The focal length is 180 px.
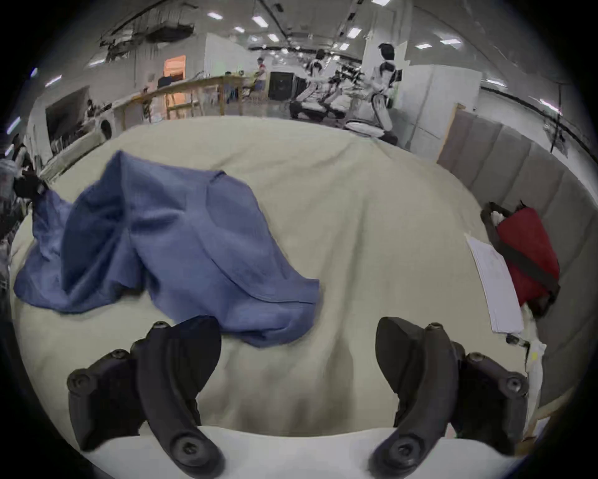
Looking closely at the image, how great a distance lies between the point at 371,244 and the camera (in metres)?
0.197

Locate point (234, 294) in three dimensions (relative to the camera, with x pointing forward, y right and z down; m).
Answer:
(0.133, -0.052, 0.044)

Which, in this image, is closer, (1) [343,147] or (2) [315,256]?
(2) [315,256]

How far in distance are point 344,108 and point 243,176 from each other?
4636 millimetres

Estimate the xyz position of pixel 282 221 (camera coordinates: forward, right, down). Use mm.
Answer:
(201, -19, -21)

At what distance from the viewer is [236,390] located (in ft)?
0.280

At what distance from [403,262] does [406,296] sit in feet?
0.147

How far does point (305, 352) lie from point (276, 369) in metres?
0.025

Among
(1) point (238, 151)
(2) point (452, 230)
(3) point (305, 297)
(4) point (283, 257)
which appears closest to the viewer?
(3) point (305, 297)

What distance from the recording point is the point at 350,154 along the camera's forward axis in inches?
16.47

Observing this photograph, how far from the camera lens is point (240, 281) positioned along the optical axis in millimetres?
137

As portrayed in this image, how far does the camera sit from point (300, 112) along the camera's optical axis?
2760 millimetres

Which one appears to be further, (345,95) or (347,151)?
(345,95)

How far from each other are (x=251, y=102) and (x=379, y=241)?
690.3cm

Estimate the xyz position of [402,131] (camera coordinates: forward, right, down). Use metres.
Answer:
(2.399, 1.842, -1.916)

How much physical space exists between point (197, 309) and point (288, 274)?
83 millimetres

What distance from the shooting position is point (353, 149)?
46.1 centimetres

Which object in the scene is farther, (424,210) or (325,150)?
(325,150)

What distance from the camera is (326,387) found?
3.71 inches

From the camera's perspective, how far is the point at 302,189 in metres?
0.254

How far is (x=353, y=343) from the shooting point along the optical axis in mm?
120

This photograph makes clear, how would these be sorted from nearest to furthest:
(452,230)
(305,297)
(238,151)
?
(305,297) → (452,230) → (238,151)

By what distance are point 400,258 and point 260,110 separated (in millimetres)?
5219
